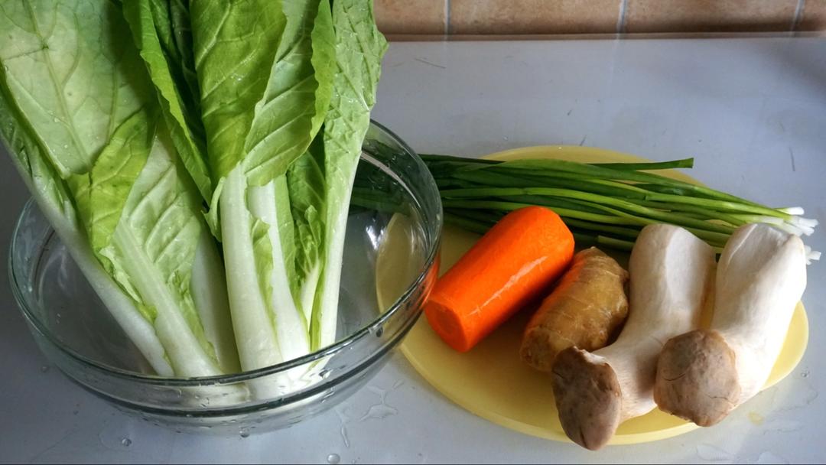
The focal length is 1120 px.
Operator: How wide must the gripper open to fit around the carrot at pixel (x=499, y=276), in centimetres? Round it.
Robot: 4cm.
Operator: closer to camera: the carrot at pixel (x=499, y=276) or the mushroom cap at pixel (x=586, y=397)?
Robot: The mushroom cap.
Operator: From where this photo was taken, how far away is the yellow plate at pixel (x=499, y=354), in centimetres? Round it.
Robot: 60cm.
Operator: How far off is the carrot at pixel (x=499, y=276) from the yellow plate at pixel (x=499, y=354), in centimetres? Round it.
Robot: 4cm.
